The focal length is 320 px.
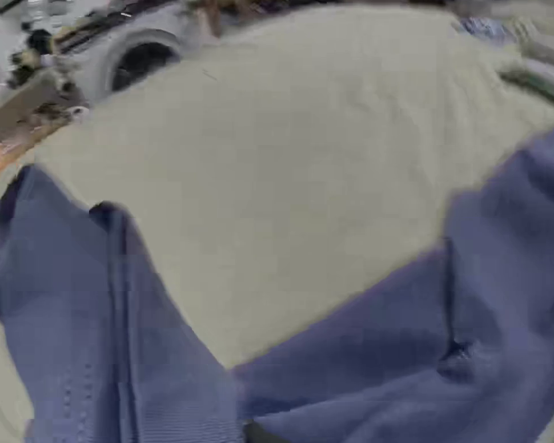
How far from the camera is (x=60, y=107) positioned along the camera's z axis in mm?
1306

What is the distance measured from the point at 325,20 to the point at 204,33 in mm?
816

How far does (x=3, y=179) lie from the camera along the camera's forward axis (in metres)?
0.565

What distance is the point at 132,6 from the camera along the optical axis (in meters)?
1.076

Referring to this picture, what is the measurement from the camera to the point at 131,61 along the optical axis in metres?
1.209

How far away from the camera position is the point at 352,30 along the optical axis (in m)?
0.640

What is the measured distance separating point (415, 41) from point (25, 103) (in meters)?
1.477

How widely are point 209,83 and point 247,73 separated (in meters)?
0.072

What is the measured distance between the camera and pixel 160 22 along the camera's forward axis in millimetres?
1181

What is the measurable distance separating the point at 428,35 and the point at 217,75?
0.423 metres

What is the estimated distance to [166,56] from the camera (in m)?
1.294

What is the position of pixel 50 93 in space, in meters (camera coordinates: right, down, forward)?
(-1.021, -0.657, 1.213)

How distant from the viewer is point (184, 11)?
1.228 meters

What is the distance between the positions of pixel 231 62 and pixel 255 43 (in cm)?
12.6

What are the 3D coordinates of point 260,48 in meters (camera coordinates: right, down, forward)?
(-0.016, -0.376, 0.658)

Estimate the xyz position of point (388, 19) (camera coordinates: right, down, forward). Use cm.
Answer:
(29.9, -48.3, 68.6)

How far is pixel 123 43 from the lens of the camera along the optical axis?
1.135 m

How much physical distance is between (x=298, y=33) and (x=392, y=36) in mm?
226
